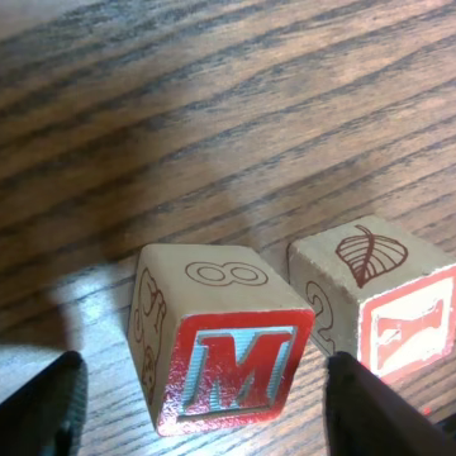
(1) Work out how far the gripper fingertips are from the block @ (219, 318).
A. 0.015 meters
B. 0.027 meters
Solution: B.
